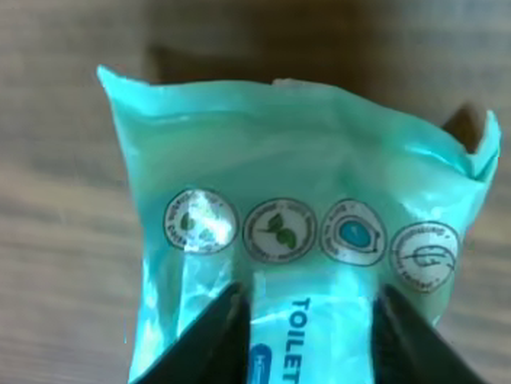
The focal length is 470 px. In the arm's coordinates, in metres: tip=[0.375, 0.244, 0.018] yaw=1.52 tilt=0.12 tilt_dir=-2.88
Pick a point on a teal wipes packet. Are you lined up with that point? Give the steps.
Teal wipes packet: at (299, 182)
Where the gripper would land: (306, 310)
Offset right in the picture ≈ -0.002 m
Offset up in the picture ≈ 0.027 m
Picture right, in the arm's axes = (cos(yaw), sin(yaw)) = (cos(1.52), sin(1.52)) = (0.051, 0.999)
Picture up, in the arm's axes = (-sin(yaw), cos(yaw)) = (-0.999, 0.051)
Move = offset right * picture right + offset up * picture up = -0.002 * (0.051, 0.999) + 0.027 * (-0.999, 0.051) = (-0.027, -0.001) m
New position = tip + move = (0.375, 0.244) + (-0.027, -0.001) = (0.348, 0.243) m
Length of the move = sqrt((-0.027)^2 + (-0.001)^2) = 0.027 m
Lined up (within 0.02 m)? 0.027 >= 0.02, so no
